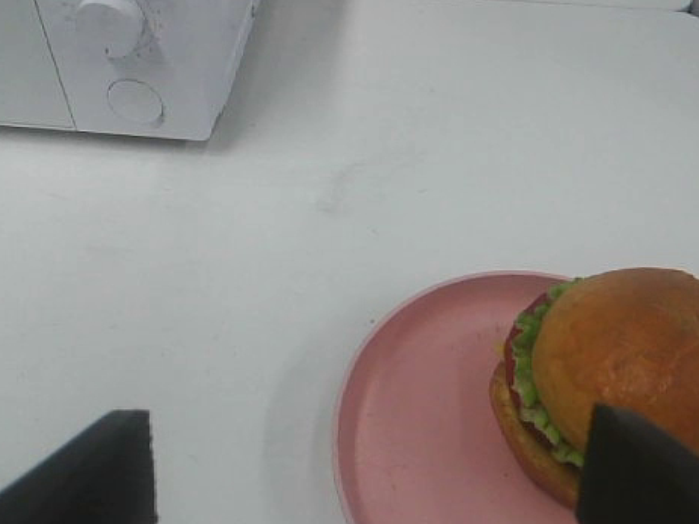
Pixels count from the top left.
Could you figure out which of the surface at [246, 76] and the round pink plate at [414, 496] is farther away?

the surface at [246, 76]

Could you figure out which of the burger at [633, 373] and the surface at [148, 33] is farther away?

the surface at [148, 33]

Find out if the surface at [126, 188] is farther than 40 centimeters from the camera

yes

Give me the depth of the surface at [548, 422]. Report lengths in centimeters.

around 32.6 centimeters

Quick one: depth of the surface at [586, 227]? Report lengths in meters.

around 0.500 meters

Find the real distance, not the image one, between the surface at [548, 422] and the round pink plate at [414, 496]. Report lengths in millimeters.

around 81 millimeters

